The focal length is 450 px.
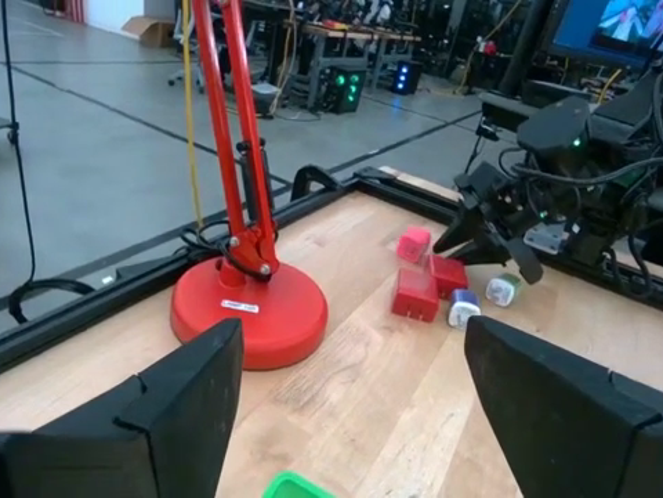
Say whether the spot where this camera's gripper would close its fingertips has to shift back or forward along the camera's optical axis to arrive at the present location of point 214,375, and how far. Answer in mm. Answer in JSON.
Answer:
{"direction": "back", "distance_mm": 27}

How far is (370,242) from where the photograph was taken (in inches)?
23.99

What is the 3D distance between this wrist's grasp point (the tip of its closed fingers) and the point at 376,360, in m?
0.313

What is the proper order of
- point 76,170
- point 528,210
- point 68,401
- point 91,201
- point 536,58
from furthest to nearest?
point 76,170
point 91,201
point 536,58
point 528,210
point 68,401

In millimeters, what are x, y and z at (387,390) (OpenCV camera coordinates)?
(47, 120, 379)

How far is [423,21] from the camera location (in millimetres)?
5767

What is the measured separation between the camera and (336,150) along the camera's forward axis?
12.551 feet

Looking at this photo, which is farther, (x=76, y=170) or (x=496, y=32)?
(x=496, y=32)

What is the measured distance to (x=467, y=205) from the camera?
1.847 ft

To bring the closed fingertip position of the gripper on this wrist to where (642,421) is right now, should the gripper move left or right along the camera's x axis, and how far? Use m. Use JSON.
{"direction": "right", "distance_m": 0.036}

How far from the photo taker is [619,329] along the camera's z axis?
545 mm

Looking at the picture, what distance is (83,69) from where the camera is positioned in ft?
14.587

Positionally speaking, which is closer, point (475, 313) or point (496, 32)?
point (475, 313)

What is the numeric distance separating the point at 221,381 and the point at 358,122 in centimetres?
488.0

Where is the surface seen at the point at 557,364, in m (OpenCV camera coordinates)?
(0.039, 0.020, 0.078)

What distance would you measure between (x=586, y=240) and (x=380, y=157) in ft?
10.944

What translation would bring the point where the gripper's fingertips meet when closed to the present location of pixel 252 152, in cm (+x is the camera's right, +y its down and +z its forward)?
(-7.0, -9.8, 25.2)

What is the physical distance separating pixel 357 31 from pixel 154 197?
351.5 centimetres

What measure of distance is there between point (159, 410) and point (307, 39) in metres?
5.253

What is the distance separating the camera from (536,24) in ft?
3.337

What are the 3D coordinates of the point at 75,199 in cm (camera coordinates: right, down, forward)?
(-131.4, -25.1, 222.3)

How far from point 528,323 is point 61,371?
0.467m

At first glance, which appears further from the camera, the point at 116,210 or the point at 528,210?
the point at 116,210

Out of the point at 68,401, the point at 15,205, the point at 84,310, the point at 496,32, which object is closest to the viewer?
the point at 68,401

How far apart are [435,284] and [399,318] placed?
6.0 centimetres

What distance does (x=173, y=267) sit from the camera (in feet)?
1.437

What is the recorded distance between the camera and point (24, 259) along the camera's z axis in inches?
67.60
